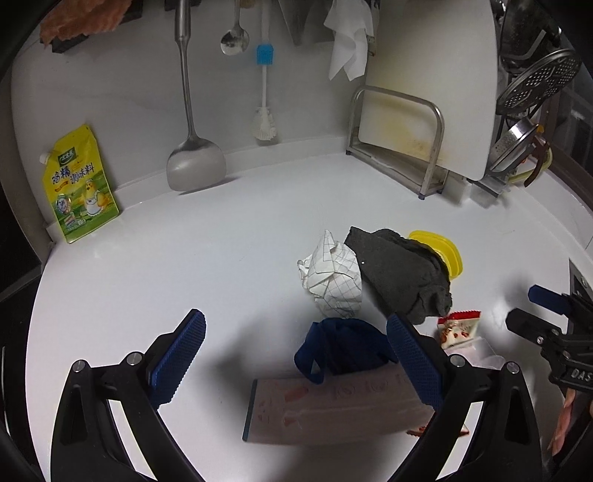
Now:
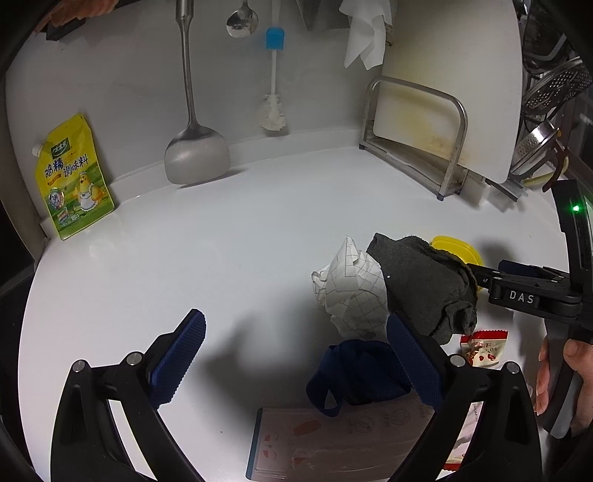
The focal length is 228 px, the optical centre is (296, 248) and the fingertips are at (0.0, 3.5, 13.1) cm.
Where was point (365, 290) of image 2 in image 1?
[342, 273]
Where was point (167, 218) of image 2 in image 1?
[170, 221]
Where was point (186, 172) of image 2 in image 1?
[186, 180]
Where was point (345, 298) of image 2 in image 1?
[324, 280]
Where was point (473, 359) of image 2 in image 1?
[447, 336]
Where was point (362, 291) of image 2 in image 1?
[339, 274]
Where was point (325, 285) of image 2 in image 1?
[308, 271]
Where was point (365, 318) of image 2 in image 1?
[343, 298]
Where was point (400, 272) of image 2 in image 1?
[373, 259]
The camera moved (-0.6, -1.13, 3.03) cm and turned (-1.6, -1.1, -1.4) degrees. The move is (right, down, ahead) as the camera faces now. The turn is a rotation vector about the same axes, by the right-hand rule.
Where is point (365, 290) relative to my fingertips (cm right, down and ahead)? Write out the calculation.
In image 1: (342, 273)
Lens distortion: too large to triangulate
Depth by eye ≈ 13.4 cm
Right of the camera ≈ 4.2 cm
Down from the camera ≈ 2.6 cm
Offset = (right, down, depth) - fingertips = (4.2, 2.6, 13.4) - (0.0, 3.5, 13.1) = (4.2, -0.9, 0.3) cm
Would closing now pinch that exact spot? maybe
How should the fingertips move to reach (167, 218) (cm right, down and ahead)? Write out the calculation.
In image 1: (170, 221)
Lens distortion: too large to triangulate
Depth by eye ≈ 26.1 cm
Right of the camera ≈ -16.8 cm
Down from the camera ≈ -3.9 cm
Offset = (right, down, depth) - fingertips = (-16.8, -3.9, 26.1) - (0.0, 3.5, 13.1) = (-16.8, -7.4, 13.0) cm
Would closing now pinch that exact spot? no
